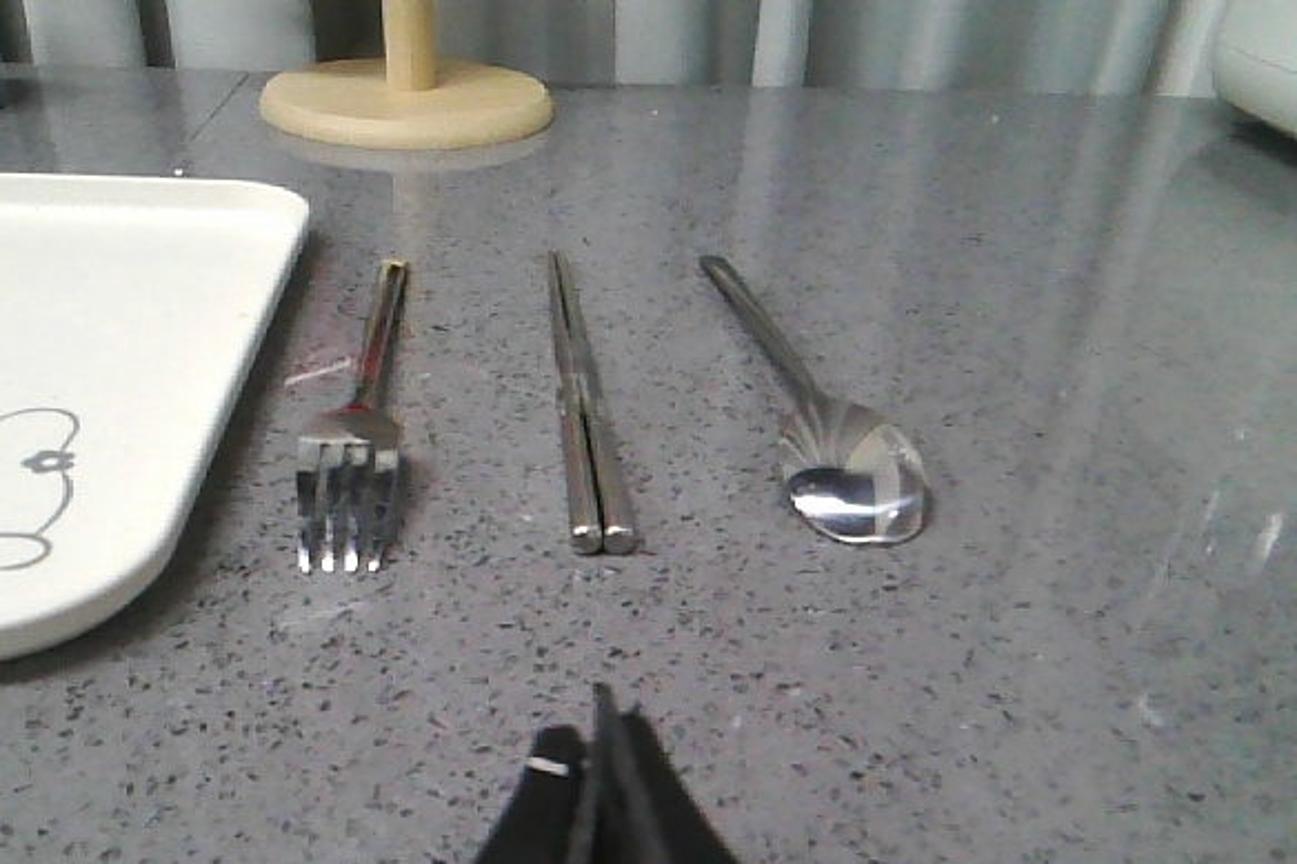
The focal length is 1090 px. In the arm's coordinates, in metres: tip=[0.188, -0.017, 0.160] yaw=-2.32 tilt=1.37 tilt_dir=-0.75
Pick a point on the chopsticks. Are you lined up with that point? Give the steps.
Chopsticks: pixel (587, 414)
Spot straight below the gripper: below the picture
Error right in the picture ~ -0.002 m
Error up in the picture ~ 0.183 m
Picture right, in the arm's axes = (cos(yaw), sin(yaw)) = (cos(-2.32), sin(-2.32)) = (-0.681, -0.732)
Picture up, in the arm's axes = (-sin(yaw), cos(yaw)) = (0.732, -0.681)
Move = error right * picture right + error up * picture up = -0.002 * (-0.681, -0.732) + 0.183 * (0.732, -0.681) = (0.135, -0.123) m
Target = tip + move = (0.188, -0.017) + (0.135, -0.123) = (0.323, -0.140) m
Length of the move = sqrt(0.135**2 + (-0.123)**2) = 0.183 m
Lined up (within 0.02 m)? 0.183 >= 0.02, so no
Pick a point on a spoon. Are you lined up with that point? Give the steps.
Spoon: pixel (820, 414)
Spot straight below the gripper: below the picture
Error right in the picture ~ 0.060 m
Error up in the picture ~ 0.178 m
Picture right, in the arm's axes = (cos(yaw), sin(yaw)) = (cos(-2.32), sin(-2.32)) = (-0.681, -0.732)
Picture up, in the arm's axes = (-sin(yaw), cos(yaw)) = (0.732, -0.681)
Move = error right * picture right + error up * picture up = 0.060 * (-0.681, -0.732) + 0.178 * (0.732, -0.681) = (0.089, -0.165) m
Target = tip + move = (0.188, -0.017) + (0.089, -0.165) = (0.277, -0.182) m
Length of the move = sqrt(0.089**2 + (-0.165)**2) = 0.187 m
Lined up (within 0.02 m)? 0.187 >= 0.02, so no
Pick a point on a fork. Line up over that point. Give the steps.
Fork: pixel (356, 436)
Spot straight below the gripper: below the picture
Error right in the picture ~ -0.057 m
Error up in the picture ~ 0.146 m
Picture right, in the arm's axes = (cos(yaw), sin(yaw)) = (cos(-2.32), sin(-2.32)) = (-0.681, -0.732)
Picture up, in the arm's axes = (-sin(yaw), cos(yaw)) = (0.732, -0.681)
Move = error right * picture right + error up * picture up = -0.057 * (-0.681, -0.732) + 0.146 * (0.732, -0.681) = (0.146, -0.058) m
Target = tip + move = (0.188, -0.017) + (0.146, -0.058) = (0.334, -0.075) m
Length of the move = sqrt(0.146**2 + (-0.058)**2) = 0.157 m
Lined up before moving (within 0.02 m)? 0.157 >= 0.02, so no
